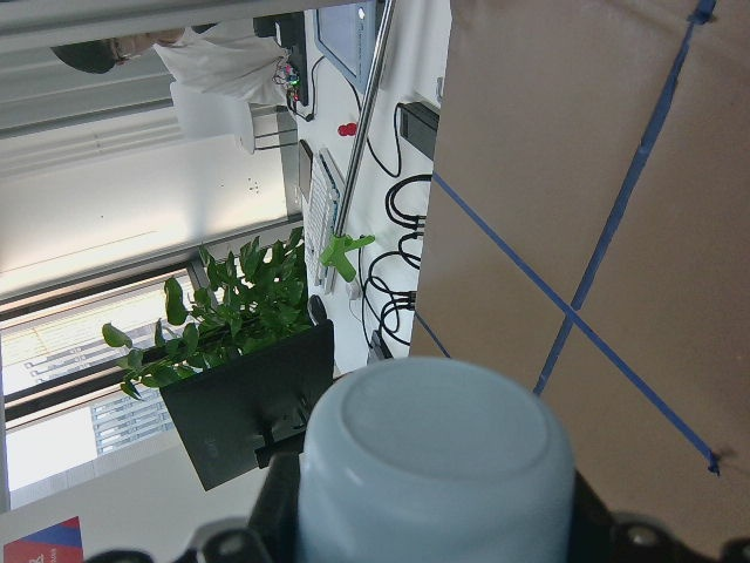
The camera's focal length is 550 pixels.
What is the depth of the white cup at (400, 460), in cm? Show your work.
Actual size: about 5.7 cm
Endpoints: (302, 460), (572, 460)
Apparent size = 572 - 302 = 270 px
Distance from the camera = focal length * actual size / apparent size = 550 * 5.7 / 270 = 11.6 cm
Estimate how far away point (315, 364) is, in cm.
106.0
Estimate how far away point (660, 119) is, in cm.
34.9
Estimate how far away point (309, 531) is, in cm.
11.4
